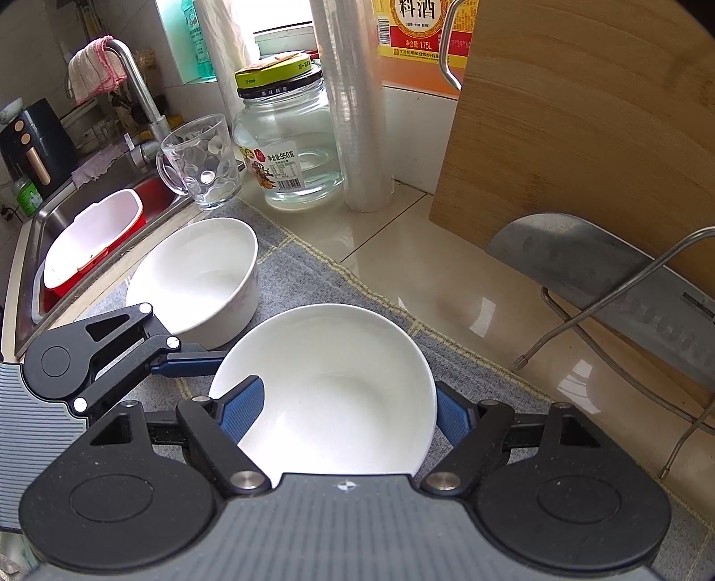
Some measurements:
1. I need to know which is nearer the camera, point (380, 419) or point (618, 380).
Point (380, 419)
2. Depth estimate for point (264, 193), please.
~0.349 m
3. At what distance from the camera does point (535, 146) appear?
~0.136 m
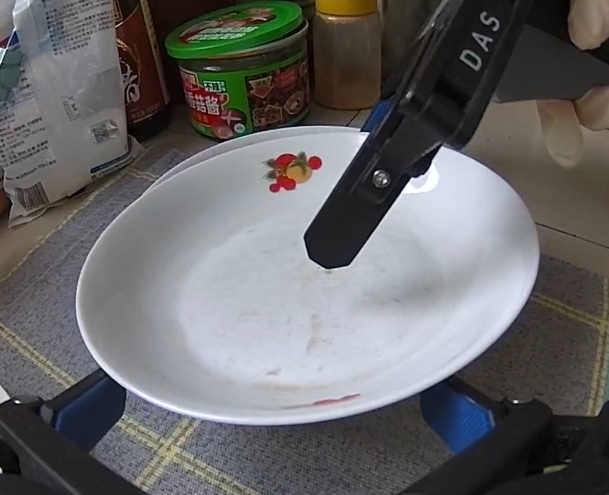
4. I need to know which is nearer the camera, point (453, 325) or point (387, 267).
Point (453, 325)
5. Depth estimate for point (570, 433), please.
~0.084 m
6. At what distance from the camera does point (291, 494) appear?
~0.156 m
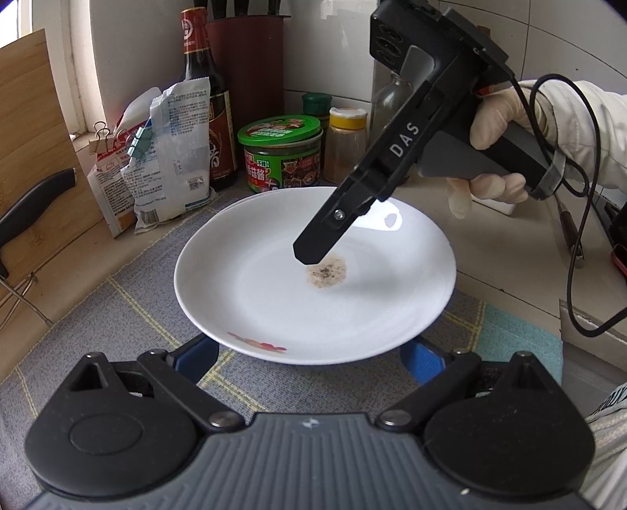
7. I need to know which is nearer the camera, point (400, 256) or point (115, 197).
Point (400, 256)
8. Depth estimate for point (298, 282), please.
~0.174 m
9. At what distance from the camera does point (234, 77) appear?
~0.308 m
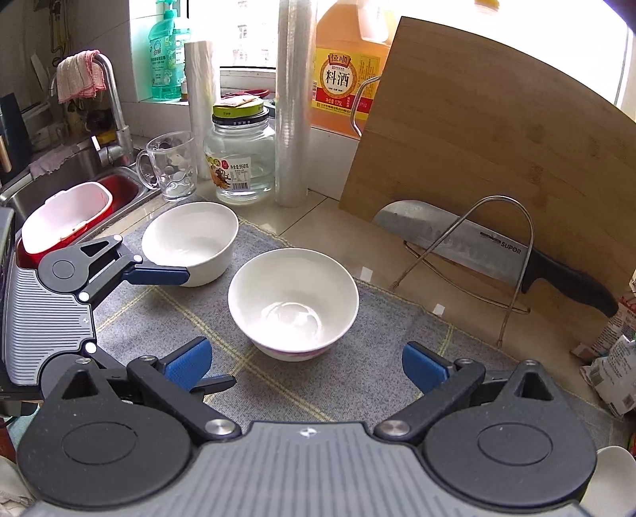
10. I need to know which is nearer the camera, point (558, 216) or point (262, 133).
Point (558, 216)
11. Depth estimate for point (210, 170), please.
~0.394 m
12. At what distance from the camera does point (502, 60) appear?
~0.188 m
